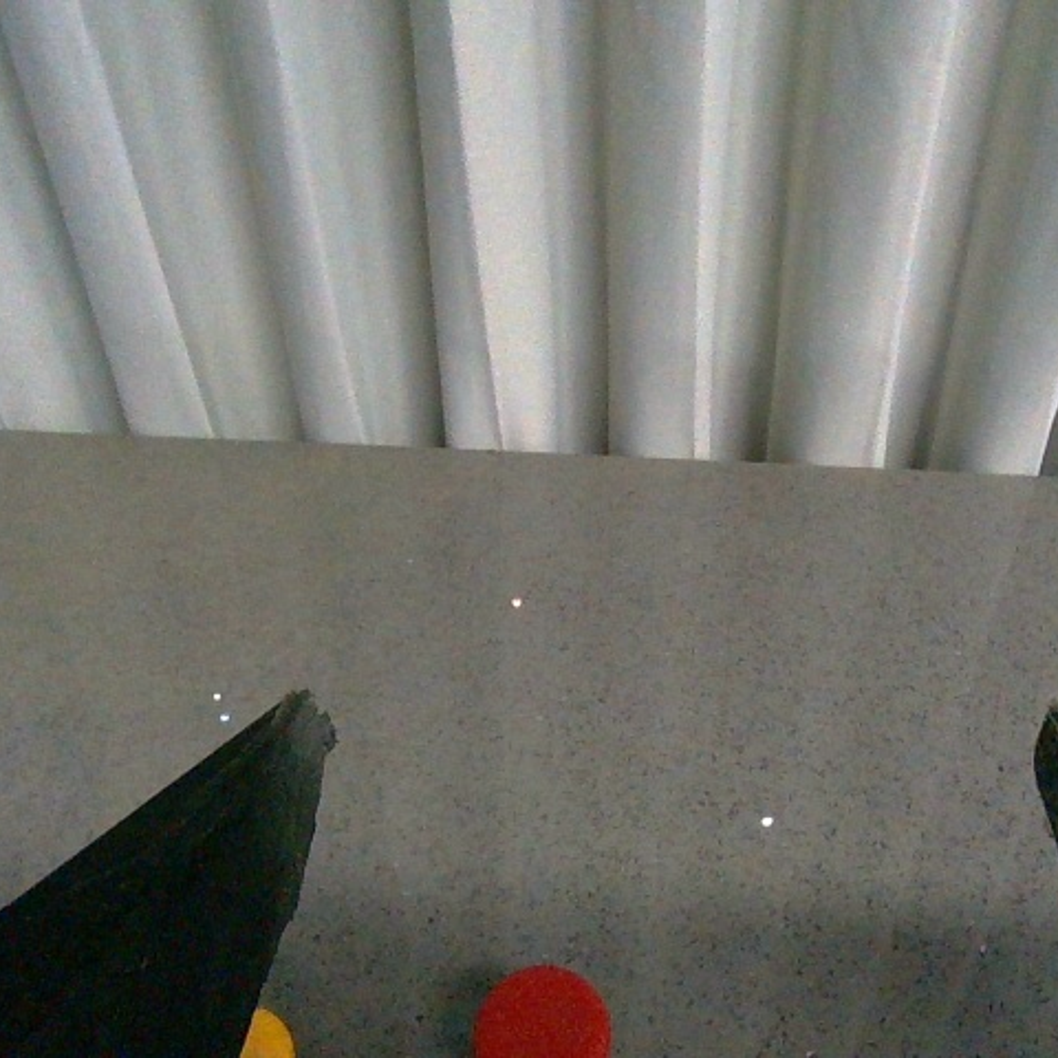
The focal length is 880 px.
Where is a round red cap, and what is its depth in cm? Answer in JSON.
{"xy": [545, 1015], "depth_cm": 24.0}
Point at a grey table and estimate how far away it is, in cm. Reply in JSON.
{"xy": [596, 571], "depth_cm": 57.5}
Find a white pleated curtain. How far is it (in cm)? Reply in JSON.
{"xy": [596, 221], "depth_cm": 62.2}
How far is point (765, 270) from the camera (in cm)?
64.1
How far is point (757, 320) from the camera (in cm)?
66.1
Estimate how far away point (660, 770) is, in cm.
42.2
